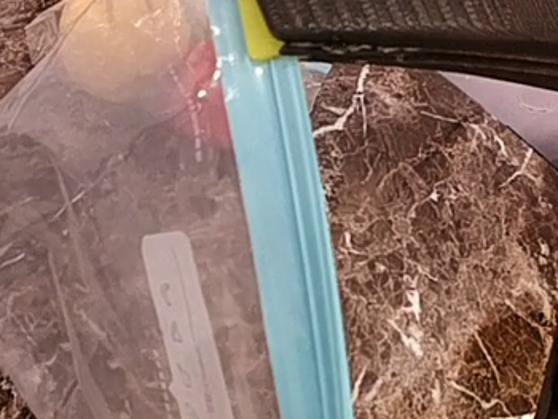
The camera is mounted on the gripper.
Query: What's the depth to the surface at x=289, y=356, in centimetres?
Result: About 8.7 centimetres.
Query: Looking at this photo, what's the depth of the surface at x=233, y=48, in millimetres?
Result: About 85 millimetres.
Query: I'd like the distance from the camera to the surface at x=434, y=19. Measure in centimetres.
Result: About 7.4 centimetres.
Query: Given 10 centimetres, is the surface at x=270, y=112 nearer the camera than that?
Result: Yep.
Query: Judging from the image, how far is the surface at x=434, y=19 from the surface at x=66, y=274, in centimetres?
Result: About 21.0 centimetres.
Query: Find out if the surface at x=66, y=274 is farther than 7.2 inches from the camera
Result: Yep.
